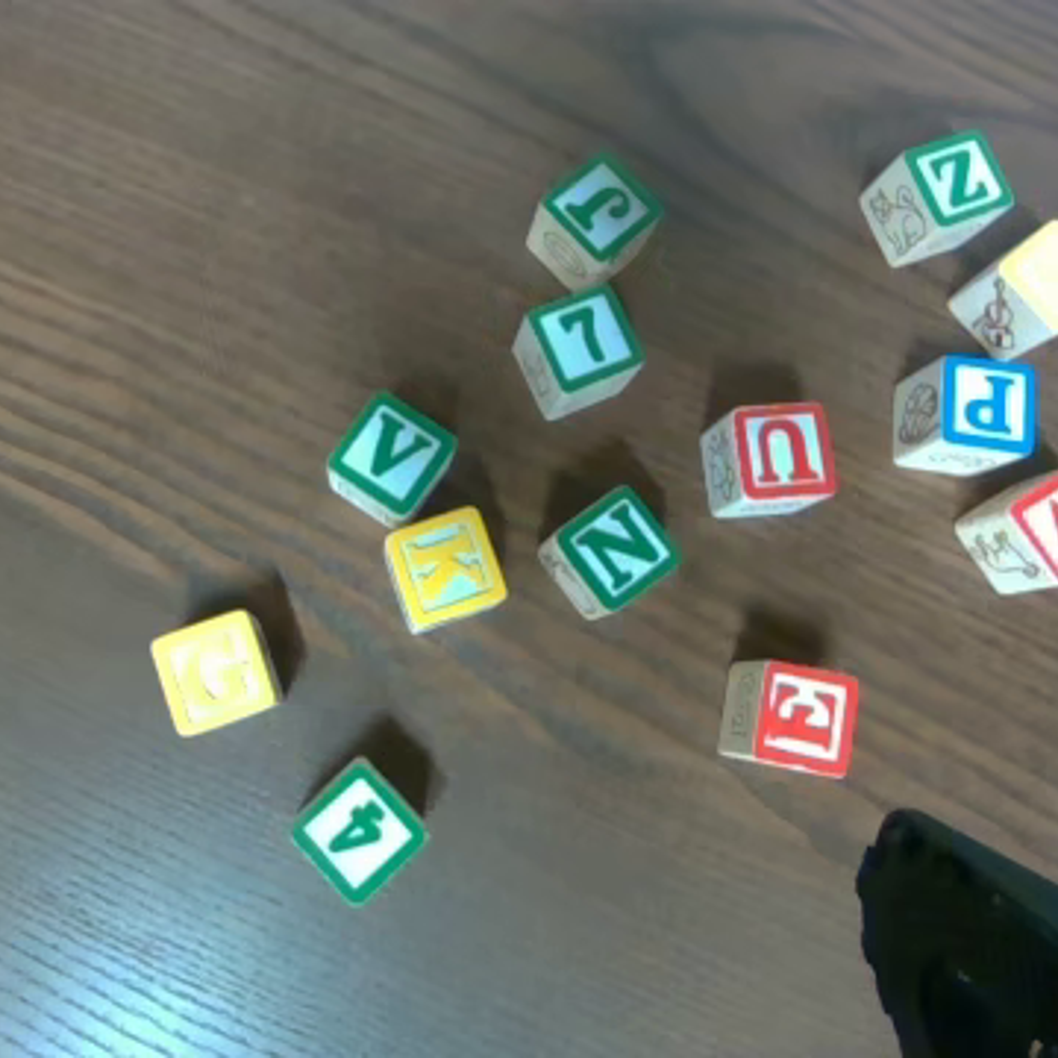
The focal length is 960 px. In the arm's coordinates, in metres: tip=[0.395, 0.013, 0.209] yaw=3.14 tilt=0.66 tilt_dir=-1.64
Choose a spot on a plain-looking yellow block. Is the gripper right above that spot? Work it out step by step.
Plain-looking yellow block: pixel (207, 656)
Spot straight below the gripper: (358, 772)
Error right in the picture ~ -0.045 m
Error up in the picture ~ 0.033 m
Picture right, in the arm's axes = (cos(yaw), sin(yaw)) = (cos(3.14), sin(3.14)) = (-1.000, 0.002)
Picture up, in the arm's axes = (-sin(yaw), cos(yaw)) = (-0.002, -1.000)
Move = error right * picture right + error up * picture up = -0.045 * (-1.000, 0.002) + 0.033 * (-0.002, -1.000) = (0.045, -0.033) m
New position = tip + move = (0.395, 0.013) + (0.045, -0.033) = (0.440, -0.020) m
Length of the move = sqrt(0.045**2 + (-0.033)**2) = 0.056 m
Lined up (within 0.02 m)? 0.056 >= 0.02, so no
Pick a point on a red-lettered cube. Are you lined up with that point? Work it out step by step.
Red-lettered cube: pixel (789, 718)
Spot straight below the gripper: (358, 772)
Error right in the picture ~ 0.127 m
Error up in the picture ~ 0.016 m
Picture right, in the arm's axes = (cos(yaw), sin(yaw)) = (cos(3.14), sin(3.14)) = (-1.000, 0.002)
Picture up, in the arm's axes = (-sin(yaw), cos(yaw)) = (-0.002, -1.000)
Move = error right * picture right + error up * picture up = 0.127 * (-1.000, 0.002) + 0.016 * (-0.002, -1.000) = (-0.127, -0.016) m
New position = tip + move = (0.395, 0.013) + (-0.127, -0.016) = (0.268, -0.003) m
Length of the move = sqrt((-0.127)**2 + (-0.016)**2) = 0.128 m
Lined up (within 0.02 m)? 0.128 >= 0.02, so no
